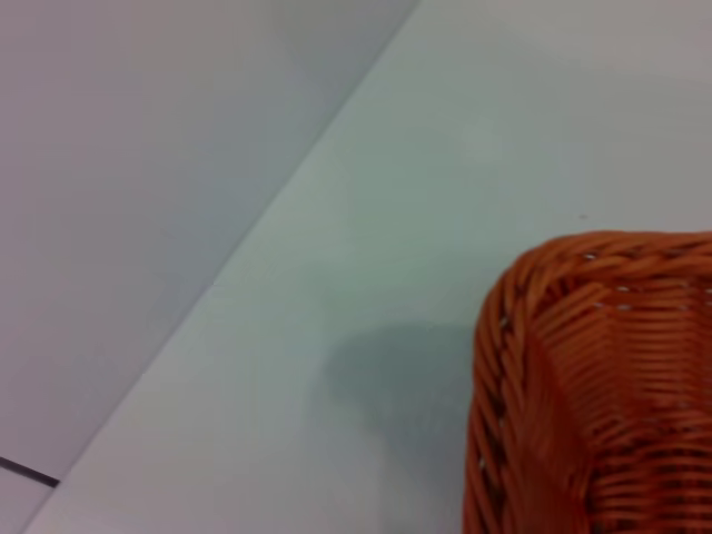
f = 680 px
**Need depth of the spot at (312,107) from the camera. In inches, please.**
approximately 14.1 inches

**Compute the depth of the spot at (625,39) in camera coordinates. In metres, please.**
approximately 0.355 metres

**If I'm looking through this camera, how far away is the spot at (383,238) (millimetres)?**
approximately 336 millimetres

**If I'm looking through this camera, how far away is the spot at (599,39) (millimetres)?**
approximately 360 millimetres

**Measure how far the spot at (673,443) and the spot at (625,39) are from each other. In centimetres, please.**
approximately 21.4 centimetres

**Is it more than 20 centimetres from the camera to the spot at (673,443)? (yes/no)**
yes

